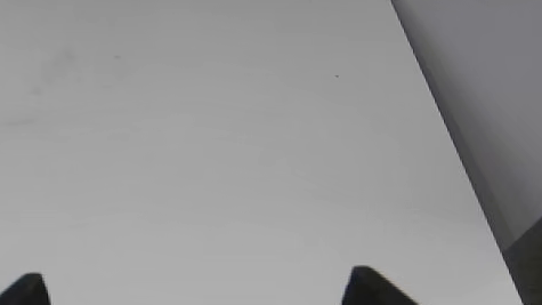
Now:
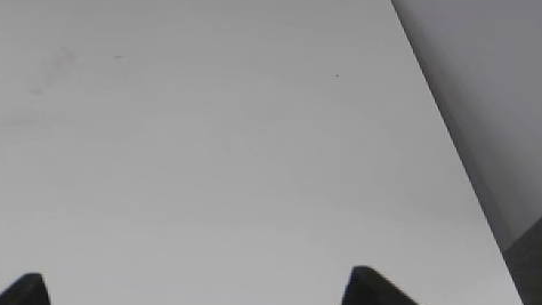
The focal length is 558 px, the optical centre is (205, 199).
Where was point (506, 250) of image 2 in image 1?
[506, 250]
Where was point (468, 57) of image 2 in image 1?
[467, 57]
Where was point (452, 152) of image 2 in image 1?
[452, 152]
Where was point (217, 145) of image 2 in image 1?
[216, 145]
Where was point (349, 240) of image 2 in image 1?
[349, 240]
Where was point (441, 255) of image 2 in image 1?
[440, 255]
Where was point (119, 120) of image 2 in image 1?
[117, 120]
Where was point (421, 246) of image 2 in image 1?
[421, 246]
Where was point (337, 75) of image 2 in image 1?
[336, 75]
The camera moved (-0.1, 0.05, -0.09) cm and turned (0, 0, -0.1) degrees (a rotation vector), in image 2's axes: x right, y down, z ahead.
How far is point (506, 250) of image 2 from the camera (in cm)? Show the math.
Match in image 1: (506, 250)
Lens distortion: small
Without the rotation = (506, 250) rotated by (0, 0, 0.1) degrees = (506, 251)
Parallax in y = 251 - 250 = 1 px, too small to triangulate
Depth ~ 45.3 cm
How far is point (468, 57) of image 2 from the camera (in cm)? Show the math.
Match in image 1: (467, 57)
Lens distortion: small
Without the rotation = (467, 57) rotated by (0, 0, 0.1) degrees = (467, 57)
Parallax in x = 467 - 468 = -1 px, too small to triangulate
Depth ~ 50.9 cm
